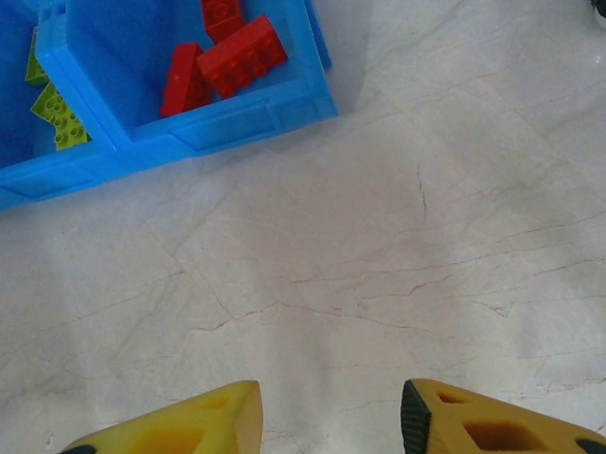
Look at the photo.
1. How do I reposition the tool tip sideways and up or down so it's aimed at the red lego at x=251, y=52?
left by 5.9 centimeters, up by 7.1 centimeters
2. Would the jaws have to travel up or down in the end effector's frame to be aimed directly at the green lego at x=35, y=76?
up
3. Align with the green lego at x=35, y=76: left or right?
left
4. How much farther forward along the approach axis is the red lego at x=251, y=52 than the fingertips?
27.2 centimeters
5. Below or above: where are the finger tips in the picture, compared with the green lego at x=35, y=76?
below
